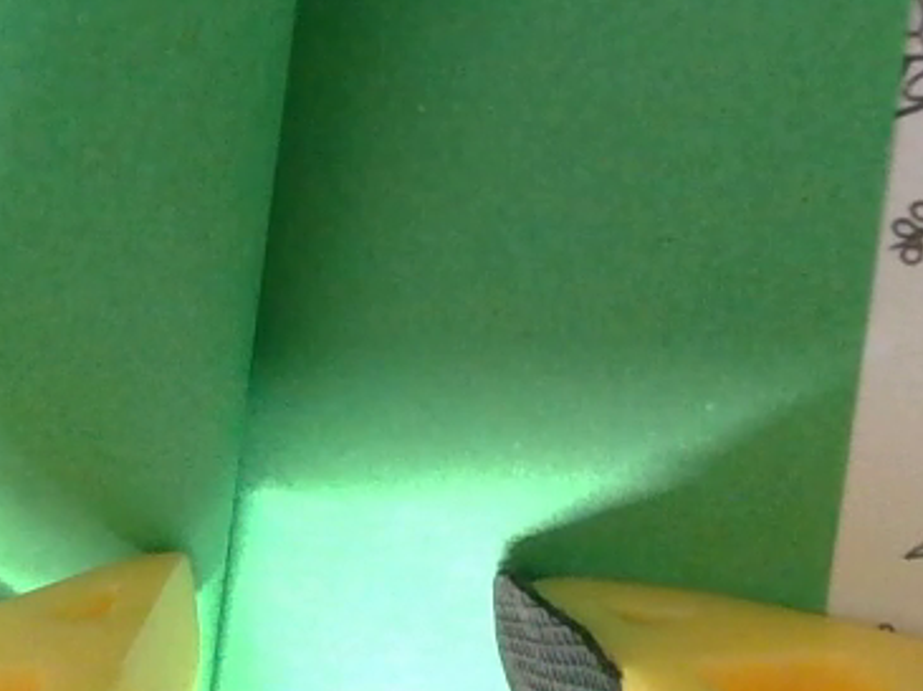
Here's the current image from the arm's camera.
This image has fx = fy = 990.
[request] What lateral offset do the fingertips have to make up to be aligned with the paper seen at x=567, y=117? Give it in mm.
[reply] Right by 12 mm.
